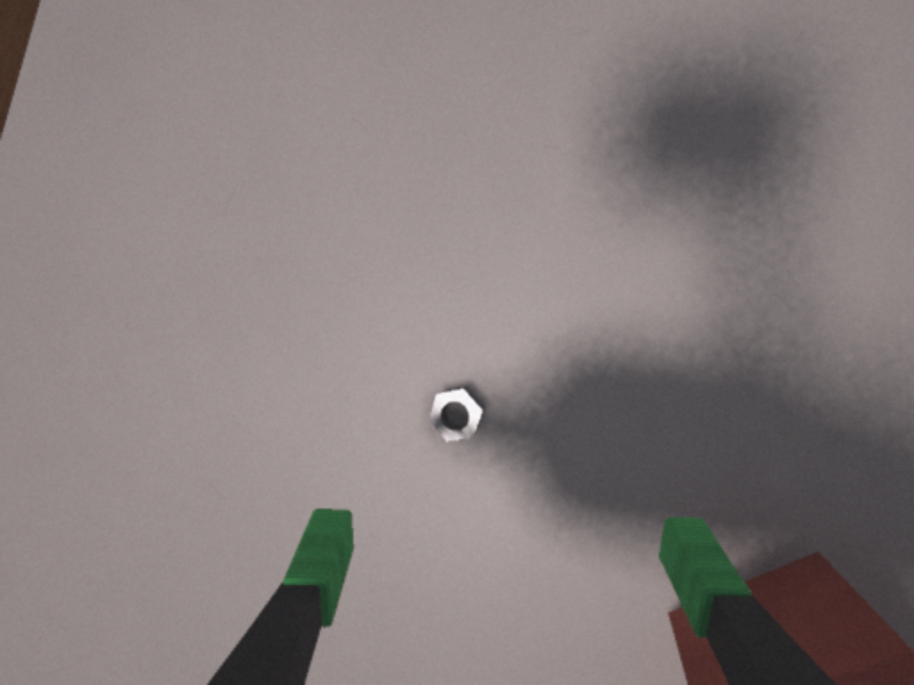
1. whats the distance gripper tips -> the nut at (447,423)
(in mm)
63
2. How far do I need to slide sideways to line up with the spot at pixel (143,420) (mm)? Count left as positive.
140
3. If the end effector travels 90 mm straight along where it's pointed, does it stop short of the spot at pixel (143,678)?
Nope.
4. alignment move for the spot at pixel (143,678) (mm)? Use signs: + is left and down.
144, 125
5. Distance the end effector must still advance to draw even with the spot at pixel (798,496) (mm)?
39
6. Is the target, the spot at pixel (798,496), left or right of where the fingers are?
right
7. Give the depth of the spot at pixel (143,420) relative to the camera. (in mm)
221
